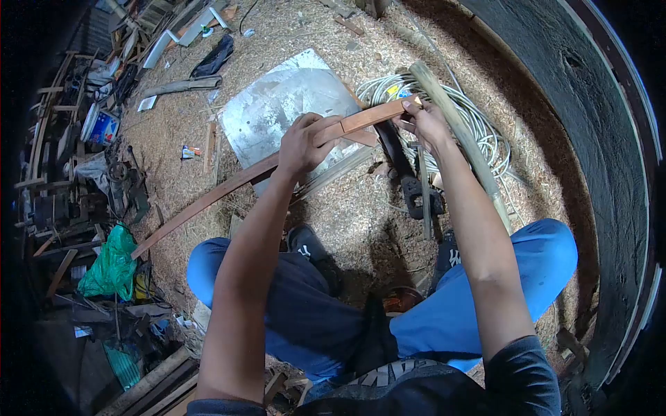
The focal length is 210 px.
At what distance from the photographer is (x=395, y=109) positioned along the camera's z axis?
0.401m

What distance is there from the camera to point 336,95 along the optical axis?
0.440 meters

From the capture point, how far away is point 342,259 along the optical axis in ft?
2.327

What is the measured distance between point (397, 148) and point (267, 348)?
58.3cm

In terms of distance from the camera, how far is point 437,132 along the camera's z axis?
0.342m

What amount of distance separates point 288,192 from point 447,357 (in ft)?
1.454

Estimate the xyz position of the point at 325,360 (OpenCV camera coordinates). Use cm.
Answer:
(-3.1, 30.0, 36.3)

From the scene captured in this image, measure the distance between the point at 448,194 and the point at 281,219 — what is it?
28.8 centimetres

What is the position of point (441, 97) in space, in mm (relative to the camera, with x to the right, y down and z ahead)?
(269, -315, 467)

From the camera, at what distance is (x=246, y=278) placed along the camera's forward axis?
0.259 metres

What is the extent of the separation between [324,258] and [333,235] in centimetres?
8.2

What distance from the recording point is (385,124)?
1.816 feet

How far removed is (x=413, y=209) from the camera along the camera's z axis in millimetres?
602

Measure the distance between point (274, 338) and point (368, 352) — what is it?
186mm

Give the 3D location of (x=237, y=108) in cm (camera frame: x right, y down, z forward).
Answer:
(-26.7, -27.3, 45.6)

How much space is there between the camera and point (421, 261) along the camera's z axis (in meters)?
0.640

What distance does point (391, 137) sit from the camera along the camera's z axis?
56.4cm
